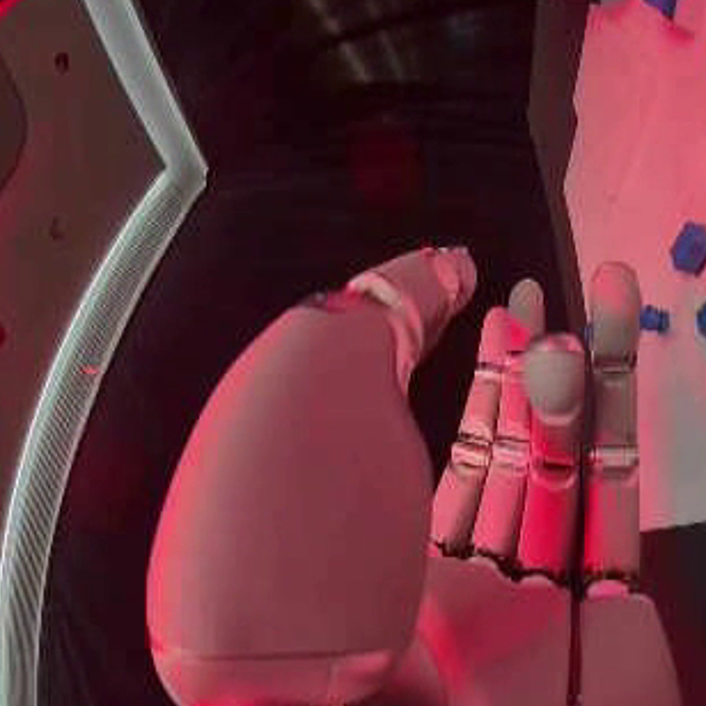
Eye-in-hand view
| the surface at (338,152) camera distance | 124.3 cm |
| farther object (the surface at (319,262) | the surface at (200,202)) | the surface at (200,202) |
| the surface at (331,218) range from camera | 109.1 cm |
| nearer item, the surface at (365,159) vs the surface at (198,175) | the surface at (365,159) |
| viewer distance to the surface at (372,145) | 118.8 cm |
